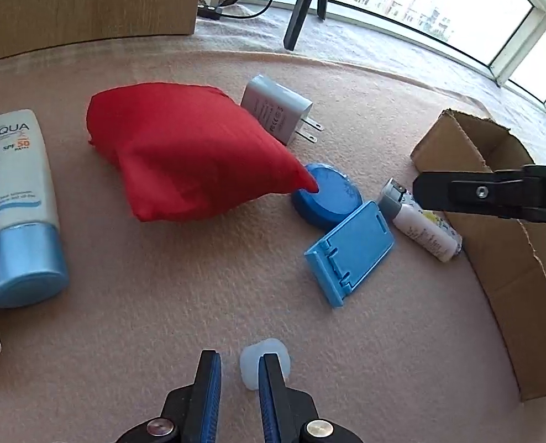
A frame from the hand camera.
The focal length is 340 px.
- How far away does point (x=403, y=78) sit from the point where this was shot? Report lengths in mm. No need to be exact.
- Approx. 441 mm
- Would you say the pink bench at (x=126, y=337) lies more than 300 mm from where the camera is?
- No
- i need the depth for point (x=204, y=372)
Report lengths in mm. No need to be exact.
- Approx. 100 mm
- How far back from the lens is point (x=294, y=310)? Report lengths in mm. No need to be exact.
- Approx. 180 mm
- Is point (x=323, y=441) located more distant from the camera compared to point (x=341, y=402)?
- No
